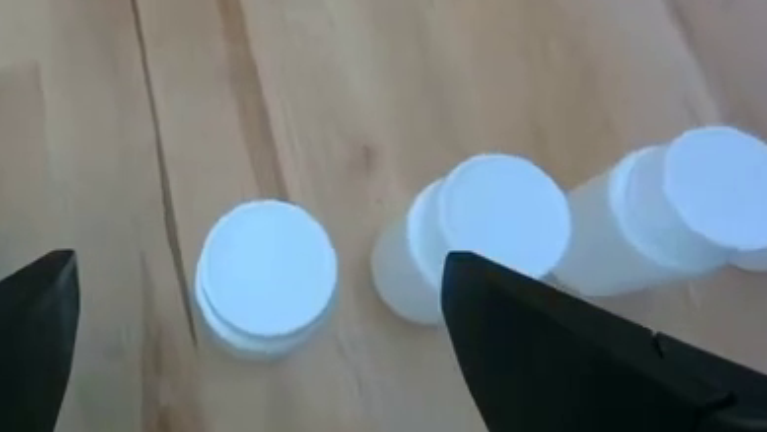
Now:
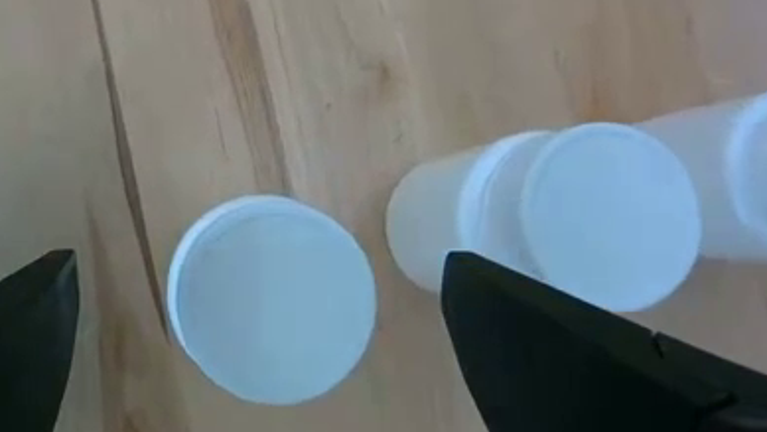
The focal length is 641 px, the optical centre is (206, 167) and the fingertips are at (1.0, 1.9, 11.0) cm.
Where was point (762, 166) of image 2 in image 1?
[632, 198]
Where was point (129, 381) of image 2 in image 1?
[163, 382]
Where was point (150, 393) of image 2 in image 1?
[180, 393]
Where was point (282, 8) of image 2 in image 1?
[290, 106]
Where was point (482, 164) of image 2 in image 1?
[419, 199]
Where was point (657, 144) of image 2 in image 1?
[537, 170]
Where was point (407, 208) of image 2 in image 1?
[382, 247]
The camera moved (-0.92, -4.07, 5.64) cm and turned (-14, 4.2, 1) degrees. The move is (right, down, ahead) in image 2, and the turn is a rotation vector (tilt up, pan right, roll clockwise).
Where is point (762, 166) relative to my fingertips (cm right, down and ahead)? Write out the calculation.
Match in image 1: (632, 198)
Lens distortion: small
With the camera's turn undone = (632, 198) rotated by (14, -4.2, -1) degrees = (574, 35)
Shift in x = 574 − 762 = -188 px
Pixels from centre = 574 − 206 = 368 px
Depth = (focal length × move right − pixels from centre × move ahead) / shift = (641 × (-0.92) − 368 × 5.64) / (-188) = (-589.72 − 2075.52) / (-188) = -2665.24 / (-188) = 14.2 cm
Right of the camera ≈ 12.5 cm
Down from the camera ≈ 0.0 cm
From the fingertips = (right, down, depth) − fingertips = (12.5, 0.0, 14.2) − (1.0, 1.9, 11.0) = (11.5, -1.9, 3.2) cm
If I closed now, would that point be between the fingertips? no
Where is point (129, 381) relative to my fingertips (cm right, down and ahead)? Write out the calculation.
Match in image 1: (163, 382)
Lens distortion: small
With the camera's turn undone = (163, 382) rotated by (14, -4.2, -1) degrees = (121, 220)
Shift in y = 220 − 381 = -161 px
Pixels from centre = 220 − 167 = 53 px
Depth = (focal length × move down − pixels from centre × move ahead) / shift = (641 × (-4.07) − 53 × 5.64) / (-161) = (-2608.87 − 298.92) / (-161) = -2907.79 / (-161) = 18.1 cm
Right of the camera = (x − centre x) × depth / focal length = (129 − 206) × 18.1 / 641 = -2.2 cm
Down from the camera = (y − centre y) × depth / focal length = (381 − 167) × 18.1 / 641 = 6.0 cm
From the fingertips = (right, down, depth) − fingertips = (-2.2, 6.0, 18.1) − (1.0, 1.9, 11.0) = (-3.2, 4.1, 7.1) cm
If I closed now, would that point be between the fingertips? no
